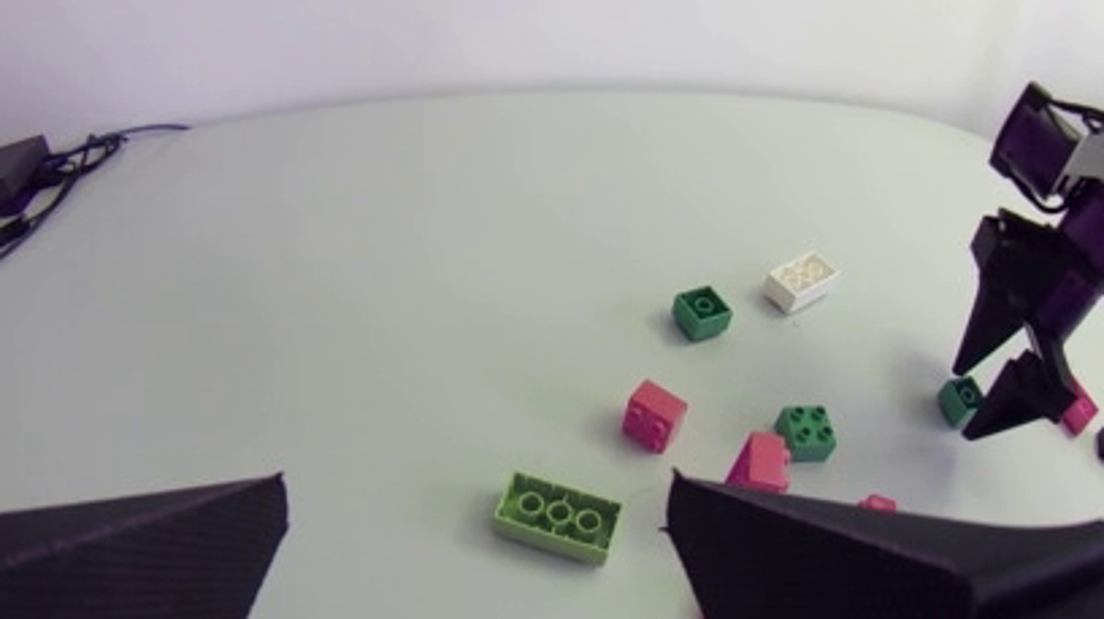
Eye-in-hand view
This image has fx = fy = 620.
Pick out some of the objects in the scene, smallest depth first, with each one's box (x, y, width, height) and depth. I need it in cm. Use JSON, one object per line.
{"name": "pink toy brick", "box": [725, 432, 65, 60], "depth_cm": 27.7}
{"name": "light green toy brick", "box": [492, 473, 130, 92], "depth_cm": 31.1}
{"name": "dark green toy brick", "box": [774, 405, 62, 57], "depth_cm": 33.6}
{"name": "pink toy brick", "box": [622, 381, 65, 73], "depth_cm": 34.3}
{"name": "dark green toy brick", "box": [939, 376, 43, 51], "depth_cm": 34.5}
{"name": "dark green toy brick", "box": [674, 287, 57, 54], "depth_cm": 41.6}
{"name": "white toy brick", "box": [766, 251, 73, 63], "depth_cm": 43.8}

